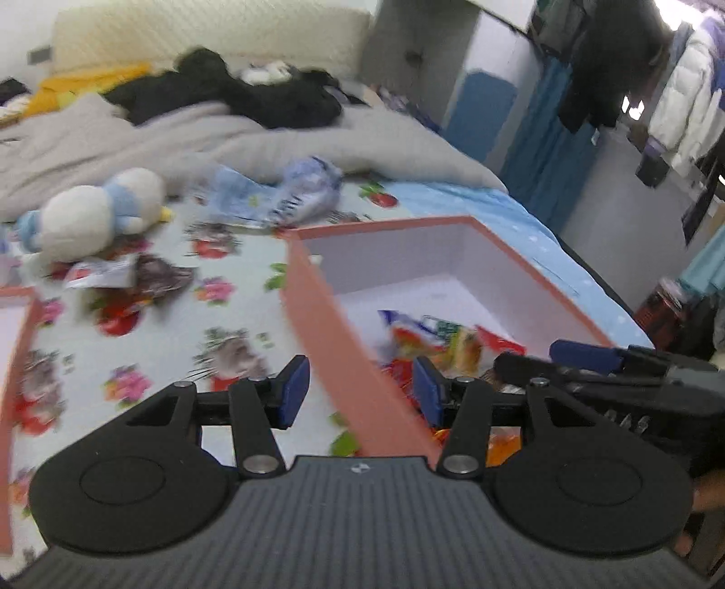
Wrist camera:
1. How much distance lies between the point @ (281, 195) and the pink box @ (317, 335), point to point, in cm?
about 29.0 centimeters
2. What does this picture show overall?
A black gripper reaches over a floral-patterned surface holding an open bin of colourful packets, with a soft toy nearby and rumpled bedding and hanging clothes in the background.
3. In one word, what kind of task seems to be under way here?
Sorting
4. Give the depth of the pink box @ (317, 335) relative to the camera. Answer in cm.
about 34.0 centimeters
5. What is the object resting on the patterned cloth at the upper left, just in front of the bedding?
It is a white and light blue stuffed toy.
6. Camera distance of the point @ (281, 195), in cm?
about 53.3 centimeters
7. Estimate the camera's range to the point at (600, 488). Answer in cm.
about 4.4 centimeters
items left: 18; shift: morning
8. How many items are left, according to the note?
18 items
